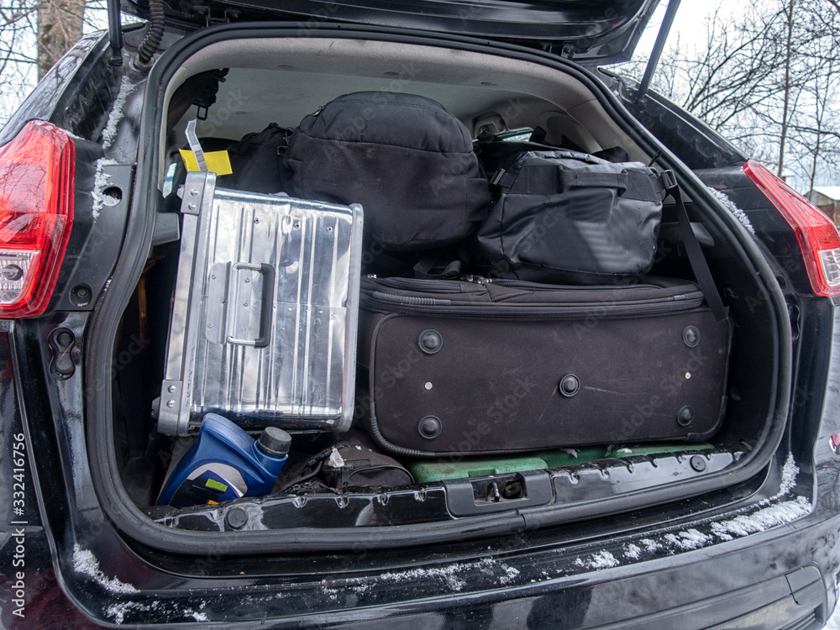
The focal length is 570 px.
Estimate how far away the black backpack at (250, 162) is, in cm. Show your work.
Opposite edges: (216, 183), (282, 182)
True size: about 18.8 cm
Size in the image = sqrt((282 - 216)^2 + (183 - 182)^2) = 66 px
Distance from the camera = focal length * true size / size in the image = 570 * 18.8 / 66 = 162.4 cm
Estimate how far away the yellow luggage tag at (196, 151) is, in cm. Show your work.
Opposite edges: (186, 126), (232, 173)
True size: about 15.6 cm
Size in the image = sqrt((232 - 186)^2 + (173 - 126)^2) = 66 px
Distance from the camera = focal length * true size / size in the image = 570 * 15.6 / 66 = 134.7 cm
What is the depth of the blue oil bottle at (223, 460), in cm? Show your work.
Opposite edges: (156, 503), (289, 434)
True size: about 28.7 cm
Size in the image = sqrt((289 - 156)^2 + (503 - 434)^2) = 150 px
Distance from the camera = focal length * true size / size in the image = 570 * 28.7 / 150 = 109.1 cm
